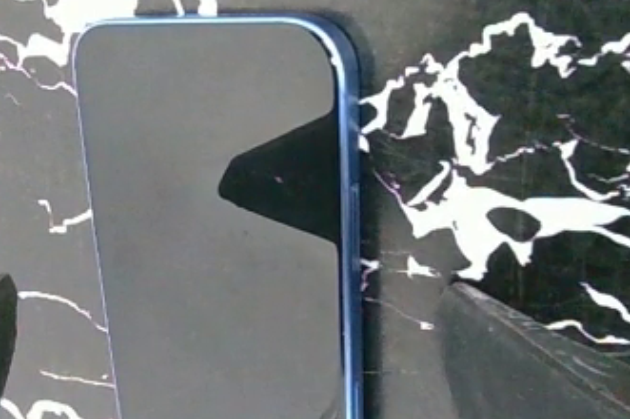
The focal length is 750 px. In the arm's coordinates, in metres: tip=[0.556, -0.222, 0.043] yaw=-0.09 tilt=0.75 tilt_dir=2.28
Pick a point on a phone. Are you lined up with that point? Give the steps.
Phone: pixel (219, 122)
Spot straight below the gripper: (277, 266)
Error right in the image ≈ -0.015 m
Error up in the image ≈ 0.031 m
Image right, in the arm's axes = (cos(yaw), sin(yaw)) = (cos(-0.09), sin(-0.09)) = (0.996, -0.090)
Image up, in the arm's axes = (-sin(yaw), cos(yaw)) = (0.090, 0.996)
Move = error right · image right + error up · image up = -0.015 · (0.996, -0.090) + 0.031 · (0.090, 0.996) = (-0.012, 0.032) m
Target = tip + move = (0.556, -0.222) + (-0.012, 0.032) = (0.544, -0.190) m
Distance to move = √((-0.012)² + 0.032²) = 0.034 m
Lined up (within 0.02 m)? 0.034 ≥ 0.02, so no
